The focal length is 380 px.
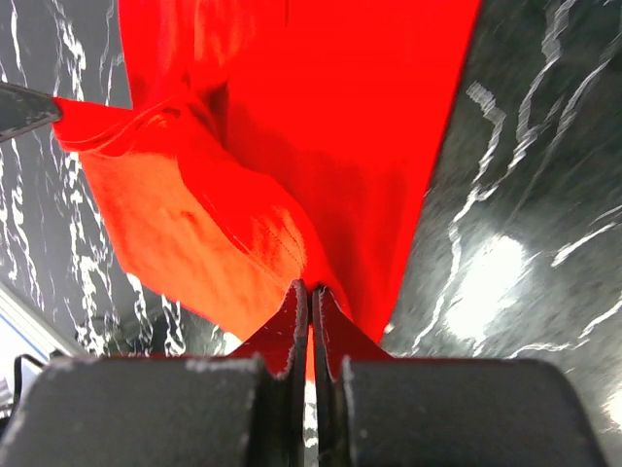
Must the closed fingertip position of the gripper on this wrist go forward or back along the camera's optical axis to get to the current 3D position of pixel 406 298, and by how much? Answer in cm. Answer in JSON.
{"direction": "forward", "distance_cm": 8.0}

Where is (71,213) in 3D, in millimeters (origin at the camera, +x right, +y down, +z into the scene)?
(-259, -26, 401)

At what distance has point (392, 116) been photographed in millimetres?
193

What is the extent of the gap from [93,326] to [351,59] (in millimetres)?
443

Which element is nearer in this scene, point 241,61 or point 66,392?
point 66,392

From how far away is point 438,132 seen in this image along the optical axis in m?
0.187

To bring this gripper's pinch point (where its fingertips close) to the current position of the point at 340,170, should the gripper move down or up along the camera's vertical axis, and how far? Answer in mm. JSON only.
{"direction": "up", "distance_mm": 57}

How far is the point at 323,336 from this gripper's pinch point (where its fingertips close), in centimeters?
5.9

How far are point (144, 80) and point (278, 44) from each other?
0.118 metres

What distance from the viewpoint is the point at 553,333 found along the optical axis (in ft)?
0.632

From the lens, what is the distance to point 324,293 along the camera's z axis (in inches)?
4.94

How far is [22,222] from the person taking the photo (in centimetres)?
47.0

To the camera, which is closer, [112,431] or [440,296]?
[112,431]

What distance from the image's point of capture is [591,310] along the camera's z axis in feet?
0.592

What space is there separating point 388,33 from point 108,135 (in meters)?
0.173

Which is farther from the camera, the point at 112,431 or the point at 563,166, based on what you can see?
the point at 563,166

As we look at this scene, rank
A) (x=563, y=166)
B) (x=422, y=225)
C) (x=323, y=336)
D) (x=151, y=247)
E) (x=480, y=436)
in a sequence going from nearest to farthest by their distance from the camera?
1. (x=480, y=436)
2. (x=323, y=336)
3. (x=563, y=166)
4. (x=422, y=225)
5. (x=151, y=247)

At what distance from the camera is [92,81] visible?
0.312 m

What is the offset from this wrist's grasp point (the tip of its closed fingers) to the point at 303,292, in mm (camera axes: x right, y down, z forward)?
(-2, -1, -21)

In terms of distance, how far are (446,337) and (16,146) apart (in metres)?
0.478

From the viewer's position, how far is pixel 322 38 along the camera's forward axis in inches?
7.69

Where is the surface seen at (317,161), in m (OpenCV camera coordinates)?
(0.001, -0.044, 0.220)

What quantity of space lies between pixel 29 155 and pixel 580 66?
0.488 meters

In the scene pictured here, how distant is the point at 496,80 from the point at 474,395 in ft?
0.576

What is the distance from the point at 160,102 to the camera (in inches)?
9.60

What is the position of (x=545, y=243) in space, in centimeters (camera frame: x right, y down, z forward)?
(11.1, 0.3, 18.1)

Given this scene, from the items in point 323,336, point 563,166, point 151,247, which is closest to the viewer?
point 323,336
